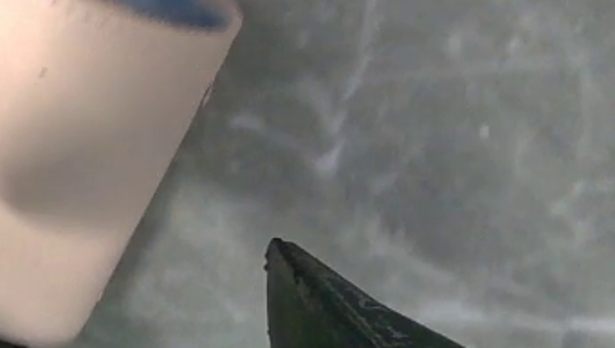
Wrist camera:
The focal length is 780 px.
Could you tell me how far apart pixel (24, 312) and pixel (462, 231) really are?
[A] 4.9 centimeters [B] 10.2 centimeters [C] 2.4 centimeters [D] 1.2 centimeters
[B]
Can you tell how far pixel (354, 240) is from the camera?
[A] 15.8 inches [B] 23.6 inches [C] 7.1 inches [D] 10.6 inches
[C]
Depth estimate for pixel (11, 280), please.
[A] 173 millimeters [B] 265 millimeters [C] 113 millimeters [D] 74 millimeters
[A]
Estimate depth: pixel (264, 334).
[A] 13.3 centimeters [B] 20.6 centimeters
[B]
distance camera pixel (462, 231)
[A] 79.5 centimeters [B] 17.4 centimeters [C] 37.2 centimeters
[B]
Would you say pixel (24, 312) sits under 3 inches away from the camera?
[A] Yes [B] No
[B]
